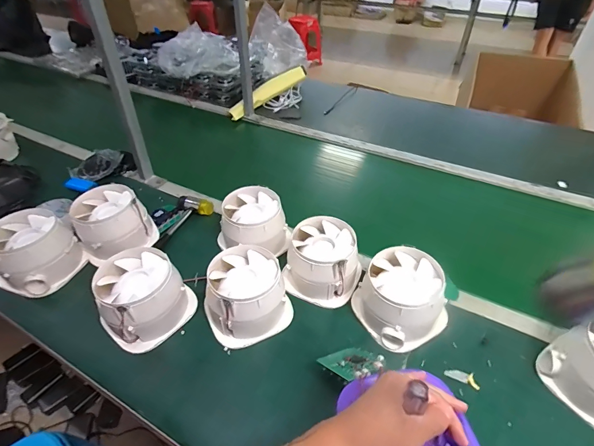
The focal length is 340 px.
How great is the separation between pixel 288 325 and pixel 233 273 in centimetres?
12.7

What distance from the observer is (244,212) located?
66.5 cm

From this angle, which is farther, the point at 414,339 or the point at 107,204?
the point at 107,204

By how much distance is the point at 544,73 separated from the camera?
147.7 cm

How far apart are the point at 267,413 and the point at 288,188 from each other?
943mm

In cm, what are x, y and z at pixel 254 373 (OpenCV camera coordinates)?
(-6.3, 22.4, 50.6)

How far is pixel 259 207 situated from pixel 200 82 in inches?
27.36

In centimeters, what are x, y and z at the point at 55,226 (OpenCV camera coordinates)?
(-42.1, 0.6, 59.6)

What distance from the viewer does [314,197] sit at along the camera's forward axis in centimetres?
130.6

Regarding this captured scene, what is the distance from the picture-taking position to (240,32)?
938mm

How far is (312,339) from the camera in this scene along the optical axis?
54.4cm

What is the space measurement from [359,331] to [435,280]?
149 millimetres

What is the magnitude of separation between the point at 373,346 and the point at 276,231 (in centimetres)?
26.4

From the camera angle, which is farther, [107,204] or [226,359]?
[107,204]

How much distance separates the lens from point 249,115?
1.075m

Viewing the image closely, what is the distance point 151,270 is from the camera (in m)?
0.552

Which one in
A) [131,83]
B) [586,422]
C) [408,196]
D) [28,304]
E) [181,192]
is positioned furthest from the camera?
[131,83]

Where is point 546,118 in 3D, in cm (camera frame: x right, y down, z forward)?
(110.8, -46.3, 151.3)

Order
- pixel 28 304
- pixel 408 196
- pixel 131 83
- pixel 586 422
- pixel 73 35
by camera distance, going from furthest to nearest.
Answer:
pixel 73 35
pixel 131 83
pixel 408 196
pixel 28 304
pixel 586 422

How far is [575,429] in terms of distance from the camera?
452mm

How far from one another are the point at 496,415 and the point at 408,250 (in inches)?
9.96

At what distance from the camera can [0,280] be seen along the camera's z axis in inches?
23.85

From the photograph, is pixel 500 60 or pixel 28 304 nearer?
pixel 28 304
